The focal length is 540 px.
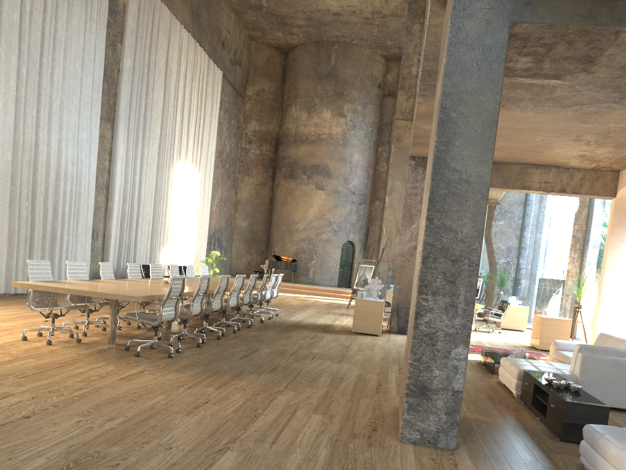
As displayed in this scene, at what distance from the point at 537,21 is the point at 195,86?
17449mm

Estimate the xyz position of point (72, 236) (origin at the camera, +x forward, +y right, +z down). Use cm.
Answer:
(1322, -583, 5)

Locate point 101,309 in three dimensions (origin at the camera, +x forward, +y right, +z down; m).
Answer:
(10.62, -4.20, 1.48)

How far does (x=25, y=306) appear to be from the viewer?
9924 mm

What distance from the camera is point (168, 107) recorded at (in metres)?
18.1

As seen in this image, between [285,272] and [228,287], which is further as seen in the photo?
[285,272]

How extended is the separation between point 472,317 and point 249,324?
656cm

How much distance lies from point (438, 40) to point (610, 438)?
4356mm

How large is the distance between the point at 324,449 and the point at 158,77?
617 inches

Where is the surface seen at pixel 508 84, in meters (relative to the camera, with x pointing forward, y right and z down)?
(7.17, 2.49, -1.89)

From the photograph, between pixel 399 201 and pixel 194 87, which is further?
pixel 194 87

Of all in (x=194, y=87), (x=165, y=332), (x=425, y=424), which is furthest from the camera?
(x=194, y=87)

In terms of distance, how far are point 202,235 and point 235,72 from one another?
312 inches

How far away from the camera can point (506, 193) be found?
1784cm

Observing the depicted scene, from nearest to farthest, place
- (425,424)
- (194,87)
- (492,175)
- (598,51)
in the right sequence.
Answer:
(425,424) → (598,51) → (492,175) → (194,87)

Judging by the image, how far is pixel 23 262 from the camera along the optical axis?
11.5 meters

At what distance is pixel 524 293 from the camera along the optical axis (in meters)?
43.4

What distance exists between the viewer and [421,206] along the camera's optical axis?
1184 centimetres

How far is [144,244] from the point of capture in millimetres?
16947

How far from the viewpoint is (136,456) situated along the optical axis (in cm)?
329

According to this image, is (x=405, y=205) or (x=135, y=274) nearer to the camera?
(x=135, y=274)

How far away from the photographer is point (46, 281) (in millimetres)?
6913

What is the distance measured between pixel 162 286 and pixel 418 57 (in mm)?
14138
